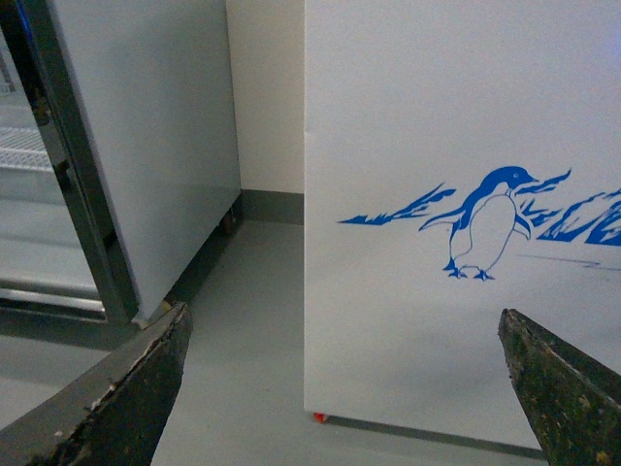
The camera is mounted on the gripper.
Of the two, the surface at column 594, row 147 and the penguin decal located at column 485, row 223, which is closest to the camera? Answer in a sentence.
Depth-wise, of the surface at column 594, row 147 and the penguin decal located at column 485, row 223, the nearer is the surface at column 594, row 147.
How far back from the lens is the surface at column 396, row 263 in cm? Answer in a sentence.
The estimated depth of the surface at column 396, row 263 from the camera is 38.8 centimeters.
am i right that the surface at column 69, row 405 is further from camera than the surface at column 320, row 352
No.
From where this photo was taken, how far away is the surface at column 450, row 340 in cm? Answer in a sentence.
In this image, the depth of the surface at column 450, row 340 is roughly 43.2 centimeters.
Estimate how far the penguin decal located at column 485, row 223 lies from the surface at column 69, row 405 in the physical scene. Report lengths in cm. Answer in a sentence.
The distance separating the surface at column 69, row 405 and the penguin decal located at column 485, row 223 is roughly 35.1 centimeters.
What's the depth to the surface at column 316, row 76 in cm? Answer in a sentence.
Along the camera's viewing axis, the surface at column 316, row 76 is 30.9 centimeters out.
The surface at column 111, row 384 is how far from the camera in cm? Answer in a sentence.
Relative to the camera, the surface at column 111, row 384 sits at a depth of 6.9 centimeters.
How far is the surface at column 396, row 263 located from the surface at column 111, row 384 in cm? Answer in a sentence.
The distance separating the surface at column 396, row 263 and the surface at column 111, row 384 is roughly 34.2 centimeters.
